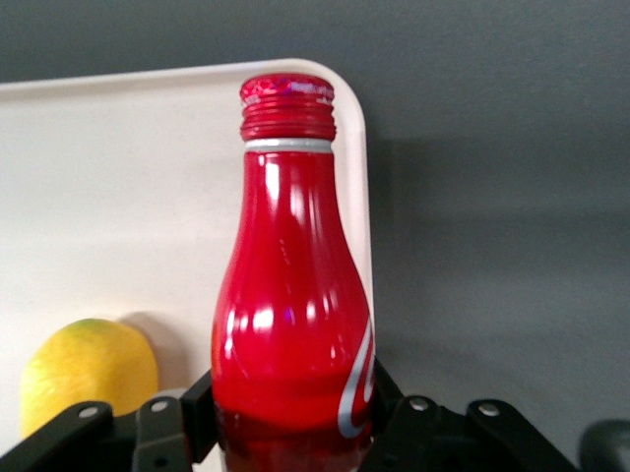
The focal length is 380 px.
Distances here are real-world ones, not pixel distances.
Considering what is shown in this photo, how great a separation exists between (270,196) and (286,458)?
7.2cm

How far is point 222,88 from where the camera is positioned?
0.192 metres

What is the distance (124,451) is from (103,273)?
0.424 ft

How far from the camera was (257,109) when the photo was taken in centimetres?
10.2

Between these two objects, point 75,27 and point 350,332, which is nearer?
point 350,332

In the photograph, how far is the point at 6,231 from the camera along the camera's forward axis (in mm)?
203

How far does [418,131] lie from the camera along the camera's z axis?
18.9 centimetres

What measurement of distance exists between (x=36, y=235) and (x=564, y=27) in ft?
0.949

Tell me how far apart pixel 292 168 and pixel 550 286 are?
0.158 m

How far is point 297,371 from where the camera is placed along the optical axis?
0.097 meters

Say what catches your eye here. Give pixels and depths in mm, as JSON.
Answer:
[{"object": "coke bottle", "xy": [292, 315], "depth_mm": 98}, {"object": "tray", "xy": [119, 196], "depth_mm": 198}, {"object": "lemon", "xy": [88, 374], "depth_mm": 155}]

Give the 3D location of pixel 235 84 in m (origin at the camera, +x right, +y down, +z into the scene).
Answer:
(-0.042, -0.077, 0.191)

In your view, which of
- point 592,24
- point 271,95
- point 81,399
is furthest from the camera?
point 592,24

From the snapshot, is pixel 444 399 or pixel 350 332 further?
pixel 444 399

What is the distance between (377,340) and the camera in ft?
0.642

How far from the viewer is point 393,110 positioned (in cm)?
18.9

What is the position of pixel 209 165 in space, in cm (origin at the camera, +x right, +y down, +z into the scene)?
(-5.7, -3.6, 19.5)

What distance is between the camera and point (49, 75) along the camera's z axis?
19.7 centimetres
